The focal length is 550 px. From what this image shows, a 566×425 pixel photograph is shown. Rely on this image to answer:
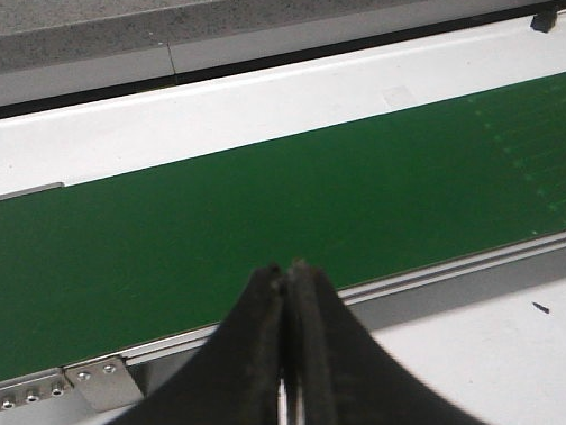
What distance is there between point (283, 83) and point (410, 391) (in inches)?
21.70

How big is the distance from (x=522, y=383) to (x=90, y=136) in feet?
1.463

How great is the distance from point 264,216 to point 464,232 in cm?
14.0

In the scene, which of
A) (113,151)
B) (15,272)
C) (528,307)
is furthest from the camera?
(113,151)

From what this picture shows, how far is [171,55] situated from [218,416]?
0.563m

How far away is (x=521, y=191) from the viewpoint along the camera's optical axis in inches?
15.65

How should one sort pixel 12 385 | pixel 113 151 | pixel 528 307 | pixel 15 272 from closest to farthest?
pixel 12 385 < pixel 15 272 < pixel 528 307 < pixel 113 151

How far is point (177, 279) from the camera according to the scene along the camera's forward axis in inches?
14.65

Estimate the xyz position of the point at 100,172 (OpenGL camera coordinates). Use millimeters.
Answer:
(-176, 39, -531)

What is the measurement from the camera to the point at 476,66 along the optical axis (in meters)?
0.598

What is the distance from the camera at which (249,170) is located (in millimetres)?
429

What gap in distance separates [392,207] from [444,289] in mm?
87

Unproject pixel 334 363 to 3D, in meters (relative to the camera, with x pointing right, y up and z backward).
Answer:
(0.007, -0.021, -0.080)

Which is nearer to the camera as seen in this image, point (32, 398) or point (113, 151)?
point (32, 398)

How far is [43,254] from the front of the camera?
15.42 inches

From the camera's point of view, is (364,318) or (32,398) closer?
(32,398)

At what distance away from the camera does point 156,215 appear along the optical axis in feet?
1.336

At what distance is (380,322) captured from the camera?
1.379 feet

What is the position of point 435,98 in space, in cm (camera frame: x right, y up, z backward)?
(15.9, 11.9, -56.9)

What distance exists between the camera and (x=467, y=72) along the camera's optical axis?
592 millimetres

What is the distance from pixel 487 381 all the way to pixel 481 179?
0.141 metres

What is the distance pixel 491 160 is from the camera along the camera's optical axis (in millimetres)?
418

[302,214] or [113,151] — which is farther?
[113,151]
